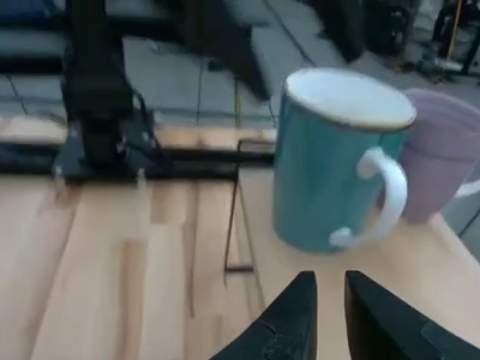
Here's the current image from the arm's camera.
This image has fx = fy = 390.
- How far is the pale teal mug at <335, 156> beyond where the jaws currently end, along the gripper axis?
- 154 millimetres
